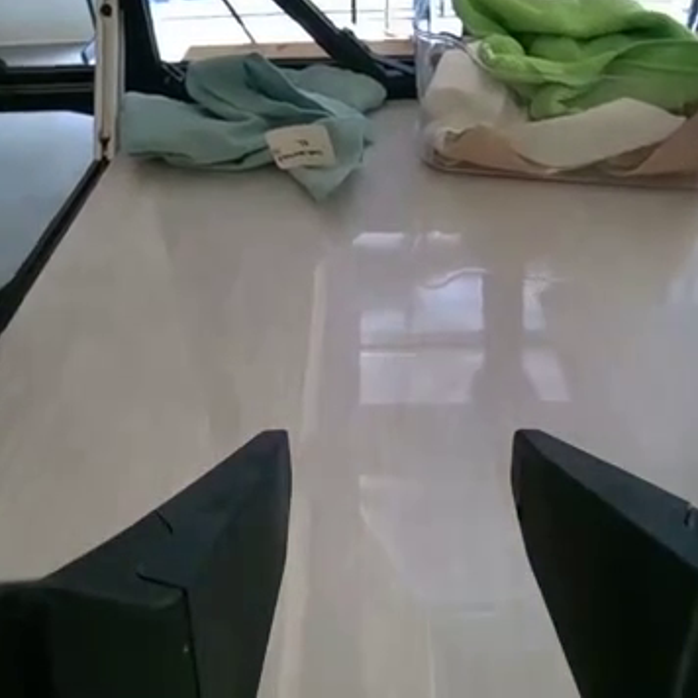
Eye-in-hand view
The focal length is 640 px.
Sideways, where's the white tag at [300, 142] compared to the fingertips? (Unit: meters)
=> 0.048 m to the left
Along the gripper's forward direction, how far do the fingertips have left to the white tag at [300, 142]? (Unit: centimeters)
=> 40.6 cm
